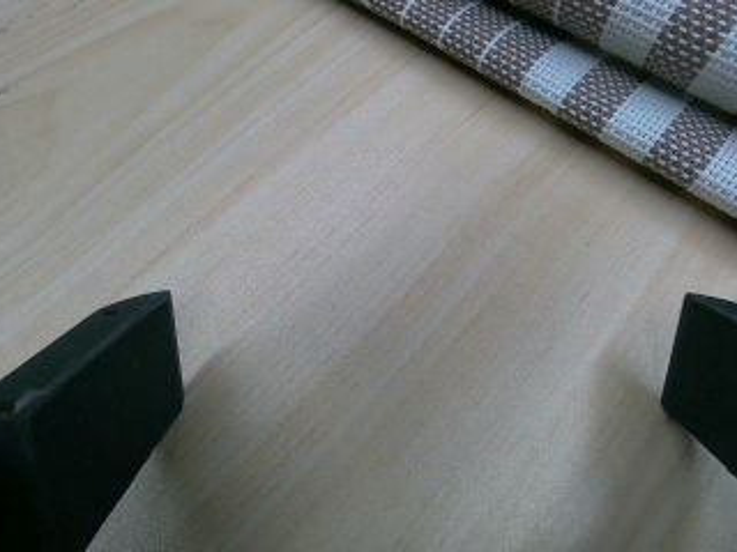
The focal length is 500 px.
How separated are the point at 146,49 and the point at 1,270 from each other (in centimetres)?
7.3

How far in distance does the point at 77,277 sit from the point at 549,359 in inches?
4.07

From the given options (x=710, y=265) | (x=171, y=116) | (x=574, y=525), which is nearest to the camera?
(x=574, y=525)

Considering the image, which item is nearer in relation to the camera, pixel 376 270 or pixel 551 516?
pixel 551 516

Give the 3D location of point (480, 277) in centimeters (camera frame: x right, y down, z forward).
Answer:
(2.5, 0.0, 11.0)

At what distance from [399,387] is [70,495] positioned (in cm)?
5.9

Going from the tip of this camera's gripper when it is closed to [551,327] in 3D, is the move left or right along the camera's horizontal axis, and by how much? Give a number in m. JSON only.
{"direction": "right", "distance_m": 0.027}

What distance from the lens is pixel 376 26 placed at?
5.78 inches

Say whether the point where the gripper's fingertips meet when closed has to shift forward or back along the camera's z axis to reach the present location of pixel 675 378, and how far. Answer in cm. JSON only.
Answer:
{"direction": "back", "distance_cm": 2.9}

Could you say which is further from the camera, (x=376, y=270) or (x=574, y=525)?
(x=376, y=270)

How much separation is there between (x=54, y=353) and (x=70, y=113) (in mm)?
97

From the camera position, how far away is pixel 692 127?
112 millimetres

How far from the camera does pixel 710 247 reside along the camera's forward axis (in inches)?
4.42

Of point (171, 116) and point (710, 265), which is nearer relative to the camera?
point (710, 265)

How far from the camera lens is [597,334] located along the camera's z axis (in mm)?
103

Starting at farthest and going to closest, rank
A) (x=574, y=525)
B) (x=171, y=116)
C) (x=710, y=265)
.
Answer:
1. (x=171, y=116)
2. (x=710, y=265)
3. (x=574, y=525)

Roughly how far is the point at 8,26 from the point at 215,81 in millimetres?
69

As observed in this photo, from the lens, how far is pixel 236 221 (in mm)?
117

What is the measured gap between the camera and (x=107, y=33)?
0.15m

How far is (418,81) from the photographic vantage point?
137 mm

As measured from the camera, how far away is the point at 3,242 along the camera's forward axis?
4.56 inches

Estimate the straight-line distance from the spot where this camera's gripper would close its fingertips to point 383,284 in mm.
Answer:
11

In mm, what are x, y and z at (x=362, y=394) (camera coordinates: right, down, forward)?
(-1, 23, 99)

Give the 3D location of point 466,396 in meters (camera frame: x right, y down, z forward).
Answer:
(0.019, 0.024, 0.098)

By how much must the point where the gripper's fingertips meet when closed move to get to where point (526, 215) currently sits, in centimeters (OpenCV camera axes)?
(2.5, -2.2, 0.4)

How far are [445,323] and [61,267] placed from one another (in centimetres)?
8.6

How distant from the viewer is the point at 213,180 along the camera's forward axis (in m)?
0.12
